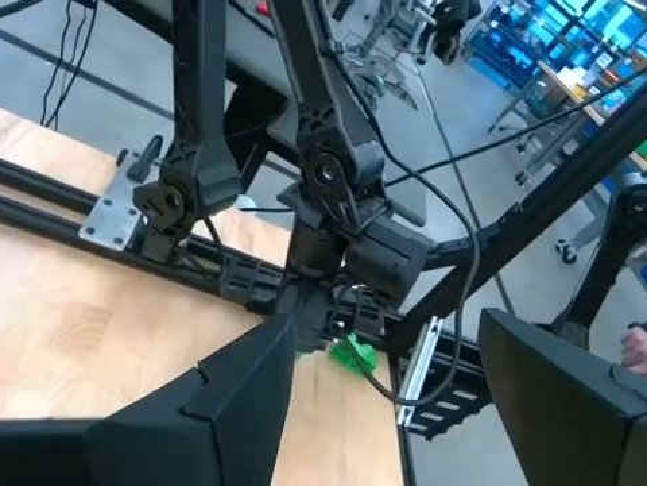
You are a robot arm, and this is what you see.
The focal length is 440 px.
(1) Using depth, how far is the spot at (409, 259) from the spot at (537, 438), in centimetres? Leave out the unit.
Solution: 30.4
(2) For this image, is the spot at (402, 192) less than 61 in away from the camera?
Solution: yes
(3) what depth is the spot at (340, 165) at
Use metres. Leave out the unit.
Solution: 0.371
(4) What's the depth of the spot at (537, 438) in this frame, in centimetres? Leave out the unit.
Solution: 7.7
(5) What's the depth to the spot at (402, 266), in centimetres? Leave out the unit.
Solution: 37.5
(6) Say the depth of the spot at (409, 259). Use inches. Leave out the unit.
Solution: 14.9
